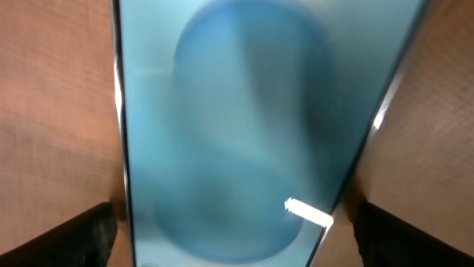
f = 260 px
- Lateral offset, tool tip to the phone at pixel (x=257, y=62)?
- right: 0.6 centimeters
- Robot, how far up or down in your own frame do you need to shift to line up with the phone?
- up: 5.7 centimeters
